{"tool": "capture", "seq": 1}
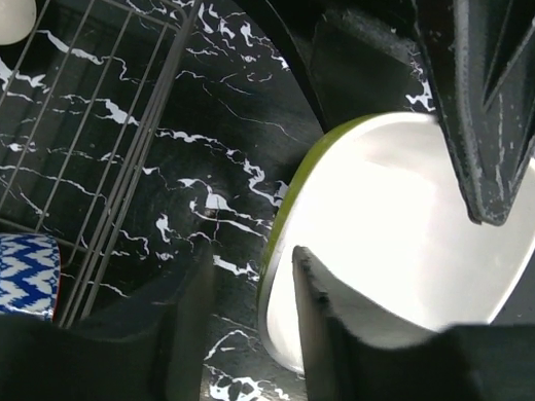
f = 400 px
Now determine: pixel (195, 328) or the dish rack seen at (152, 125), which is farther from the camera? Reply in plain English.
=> In terms of distance to the camera, between pixel (195, 328) and the dish rack seen at (152, 125) the larger belongs to the dish rack seen at (152, 125).
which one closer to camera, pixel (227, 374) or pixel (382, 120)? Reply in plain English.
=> Weighing pixel (227, 374) against pixel (382, 120) for camera distance, the nearer is pixel (382, 120).
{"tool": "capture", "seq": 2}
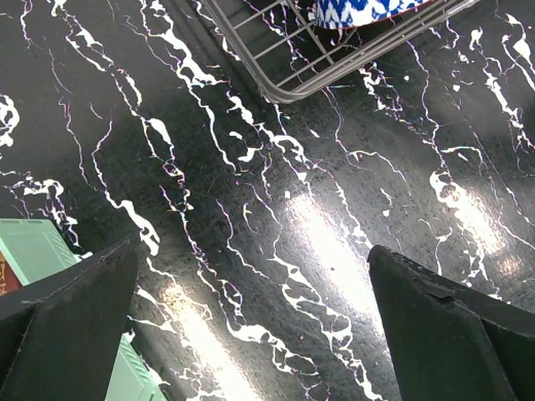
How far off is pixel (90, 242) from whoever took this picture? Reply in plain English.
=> From the viewpoint of this photo, pixel (90, 242) is 13 inches away.
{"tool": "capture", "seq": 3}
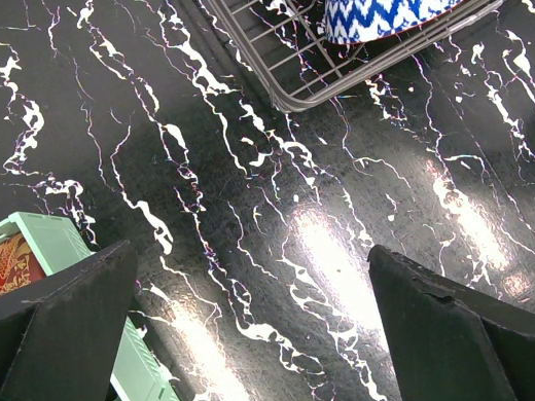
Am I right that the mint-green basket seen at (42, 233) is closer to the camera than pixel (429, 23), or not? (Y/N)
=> Y
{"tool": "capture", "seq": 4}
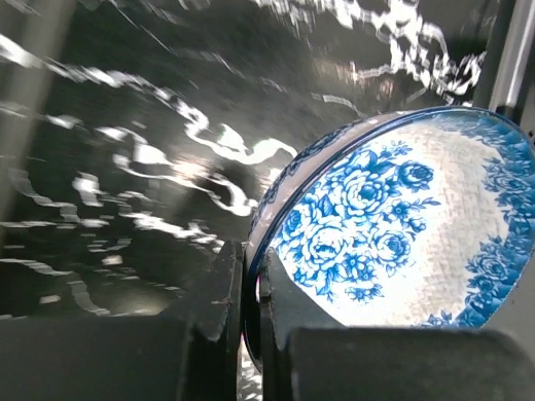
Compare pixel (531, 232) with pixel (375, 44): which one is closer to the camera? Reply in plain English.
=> Between pixel (531, 232) and pixel (375, 44), the one that comes first in depth is pixel (531, 232).
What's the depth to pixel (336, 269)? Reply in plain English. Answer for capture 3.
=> The camera depth at pixel (336, 269) is 14 inches.
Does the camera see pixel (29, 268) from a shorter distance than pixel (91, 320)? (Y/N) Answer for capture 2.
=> N
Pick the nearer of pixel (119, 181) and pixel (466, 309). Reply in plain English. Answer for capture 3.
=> From the camera's viewpoint, the closer of pixel (119, 181) and pixel (466, 309) is pixel (466, 309).
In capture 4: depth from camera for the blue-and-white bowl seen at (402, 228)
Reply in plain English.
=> The camera is separated from the blue-and-white bowl seen at (402, 228) by 6 inches.
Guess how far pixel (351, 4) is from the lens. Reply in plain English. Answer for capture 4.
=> The camera sees pixel (351, 4) at a depth of 13 inches.
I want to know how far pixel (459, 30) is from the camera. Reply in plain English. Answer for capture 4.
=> The z-distance from the camera to pixel (459, 30) is 14 inches.
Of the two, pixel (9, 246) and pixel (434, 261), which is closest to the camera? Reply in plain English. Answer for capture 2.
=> Looking at pixel (9, 246) and pixel (434, 261), the camera sits closer to pixel (9, 246).
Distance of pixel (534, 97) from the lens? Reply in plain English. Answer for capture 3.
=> Pixel (534, 97) appears at a camera distance of 16 inches.
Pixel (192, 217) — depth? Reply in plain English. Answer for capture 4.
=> The z-distance from the camera to pixel (192, 217) is 12 inches.
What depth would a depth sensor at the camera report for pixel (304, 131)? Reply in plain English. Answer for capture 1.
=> Measured from the camera, pixel (304, 131) is 15 inches away.
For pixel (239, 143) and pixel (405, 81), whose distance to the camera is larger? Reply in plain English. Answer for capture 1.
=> Comparing how far pixel (239, 143) and pixel (405, 81) are from the camera, the farther is pixel (239, 143).
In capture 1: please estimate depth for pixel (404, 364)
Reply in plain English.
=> Pixel (404, 364) lies at roughly 2 inches from the camera.
